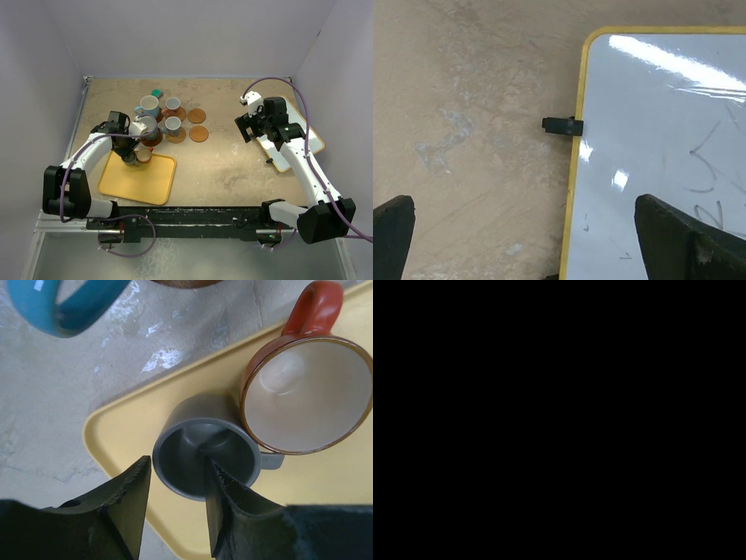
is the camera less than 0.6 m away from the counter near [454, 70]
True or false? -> True.
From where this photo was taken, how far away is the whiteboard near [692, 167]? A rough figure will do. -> 0.30 m.
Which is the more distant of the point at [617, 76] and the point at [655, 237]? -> The point at [617, 76].
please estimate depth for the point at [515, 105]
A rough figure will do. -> 0.33 m.
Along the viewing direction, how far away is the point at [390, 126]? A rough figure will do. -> 0.30 m.
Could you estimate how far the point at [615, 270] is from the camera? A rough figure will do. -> 0.31 m.
